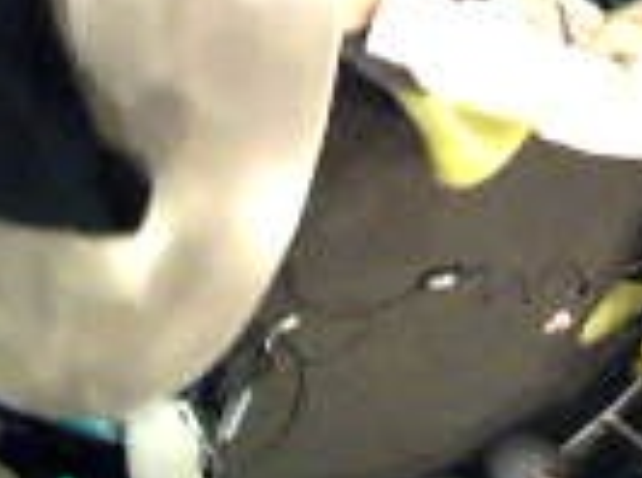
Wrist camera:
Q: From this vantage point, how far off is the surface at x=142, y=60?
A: 0.214 m.
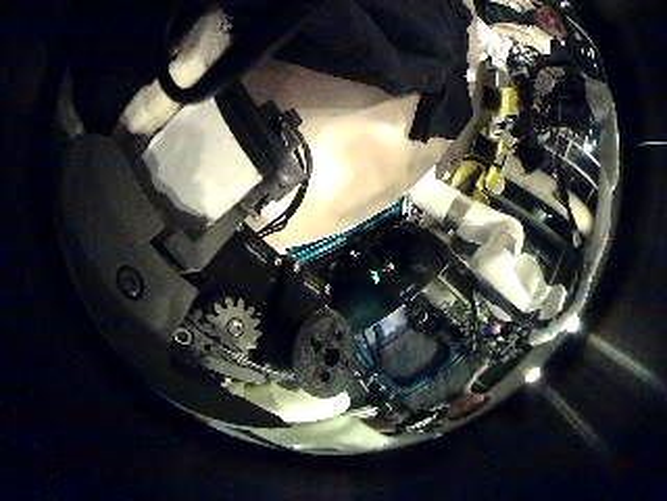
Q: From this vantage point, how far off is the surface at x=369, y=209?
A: 0.266 m.
